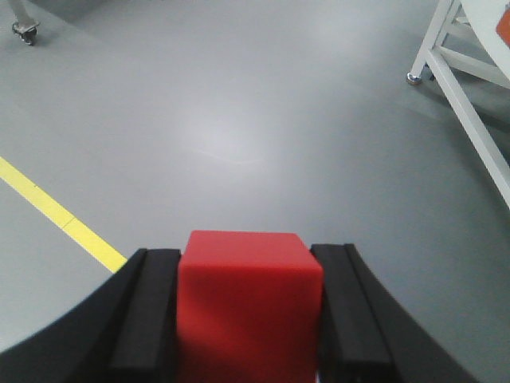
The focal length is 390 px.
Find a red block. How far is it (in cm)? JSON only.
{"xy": [250, 286], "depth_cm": 9.9}
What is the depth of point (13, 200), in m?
1.283
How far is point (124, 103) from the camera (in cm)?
152.3
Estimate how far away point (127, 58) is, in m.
1.677
